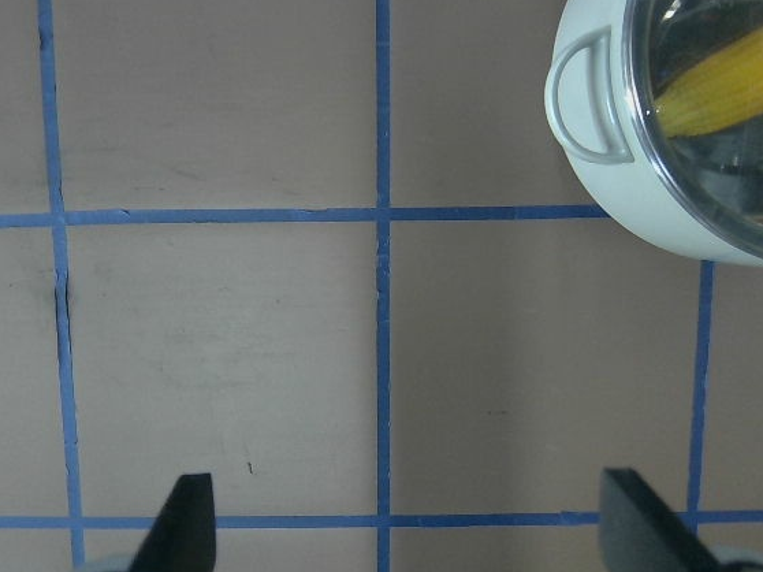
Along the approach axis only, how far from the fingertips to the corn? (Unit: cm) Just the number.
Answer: 22
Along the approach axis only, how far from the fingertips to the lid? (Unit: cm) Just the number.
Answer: 27
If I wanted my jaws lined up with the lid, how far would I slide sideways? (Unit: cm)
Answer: right by 22
